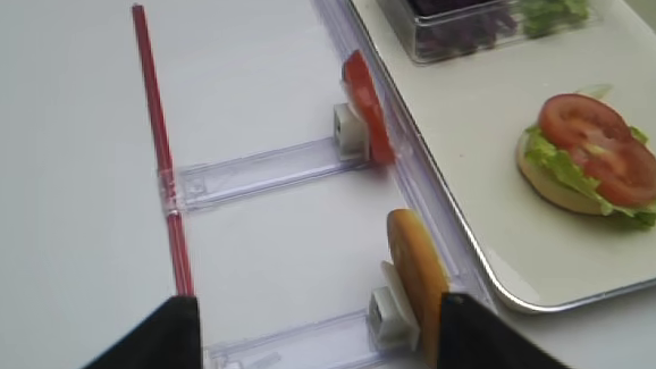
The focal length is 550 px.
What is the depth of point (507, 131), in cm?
42.3
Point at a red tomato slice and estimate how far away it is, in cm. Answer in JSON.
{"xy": [580, 124], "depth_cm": 38.5}
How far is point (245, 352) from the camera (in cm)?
33.7
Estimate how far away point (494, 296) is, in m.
0.344
